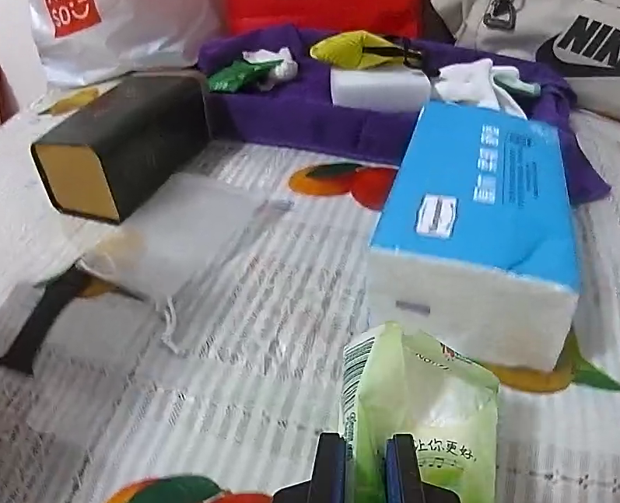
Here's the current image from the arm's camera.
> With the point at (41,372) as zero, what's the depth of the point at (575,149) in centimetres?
8.6
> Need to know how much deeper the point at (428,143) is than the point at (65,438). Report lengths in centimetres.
5.7
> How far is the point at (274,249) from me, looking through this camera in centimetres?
27.5
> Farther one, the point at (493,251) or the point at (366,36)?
point at (366,36)
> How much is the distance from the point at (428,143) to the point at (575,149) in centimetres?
14.1
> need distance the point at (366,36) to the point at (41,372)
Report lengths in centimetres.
33.5
